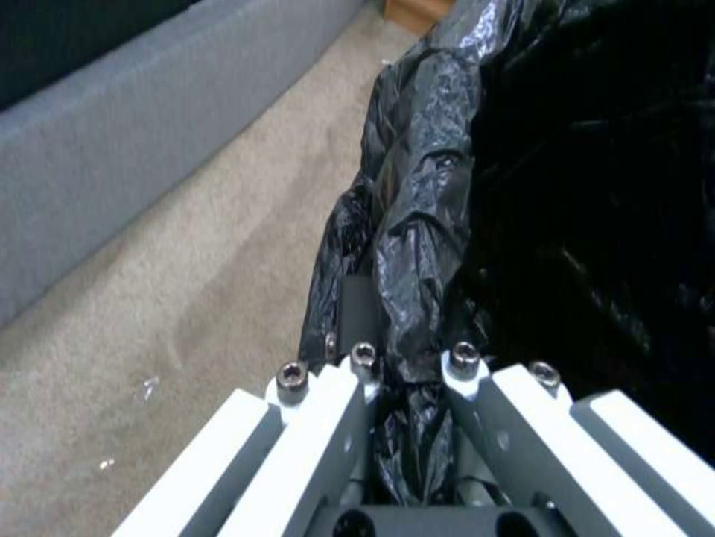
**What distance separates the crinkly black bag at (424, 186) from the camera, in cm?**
11.5

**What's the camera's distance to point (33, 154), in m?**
0.379

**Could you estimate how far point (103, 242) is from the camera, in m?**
0.507

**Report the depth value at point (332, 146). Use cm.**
73.7

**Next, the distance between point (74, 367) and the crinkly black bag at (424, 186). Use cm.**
49.1

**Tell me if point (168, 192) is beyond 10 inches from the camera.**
Yes.

